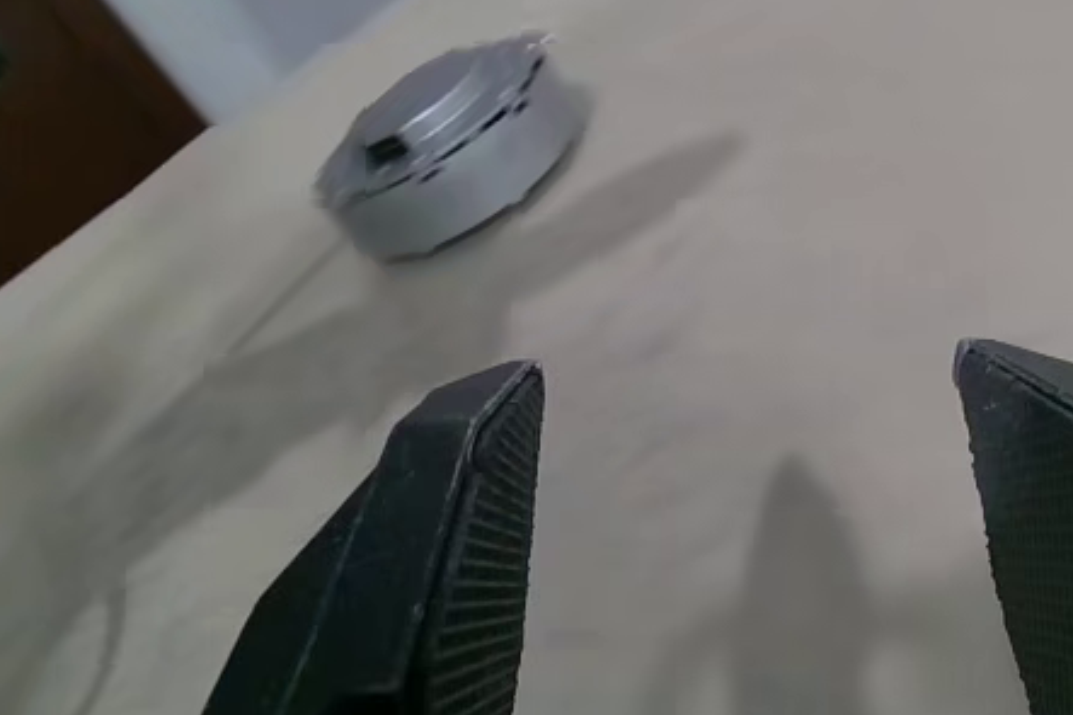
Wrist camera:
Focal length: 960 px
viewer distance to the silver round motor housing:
0.301 metres
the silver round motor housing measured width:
0.091 metres
